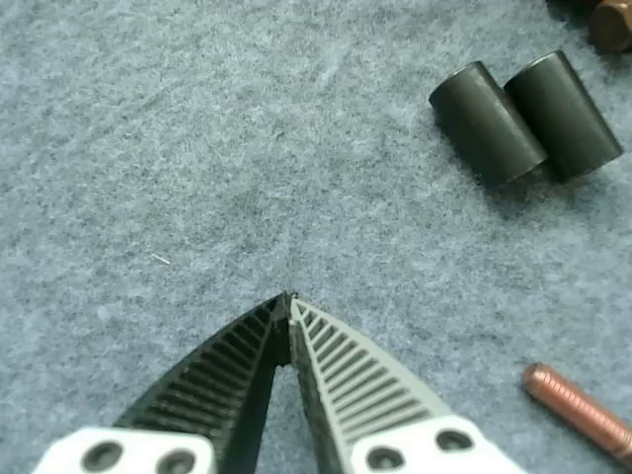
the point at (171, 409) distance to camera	83 millimeters.
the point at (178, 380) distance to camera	90 millimeters.
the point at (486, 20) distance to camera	142 millimeters.
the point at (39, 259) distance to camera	144 millimeters.
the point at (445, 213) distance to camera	138 millimeters.
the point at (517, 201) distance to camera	137 millimeters.
